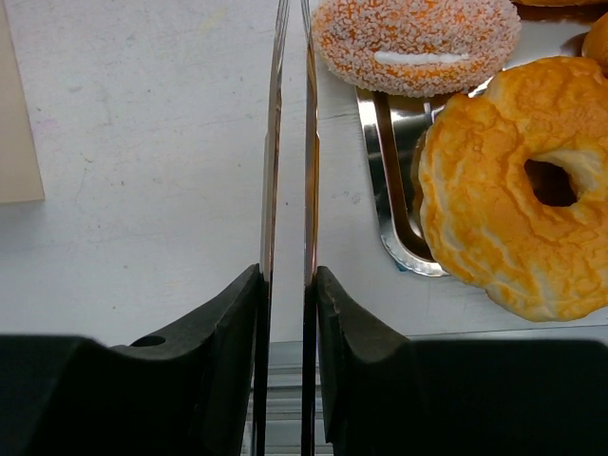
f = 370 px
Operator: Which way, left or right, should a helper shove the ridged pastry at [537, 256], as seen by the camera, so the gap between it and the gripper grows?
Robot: Right
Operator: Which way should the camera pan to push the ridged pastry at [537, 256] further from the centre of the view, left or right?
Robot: Left
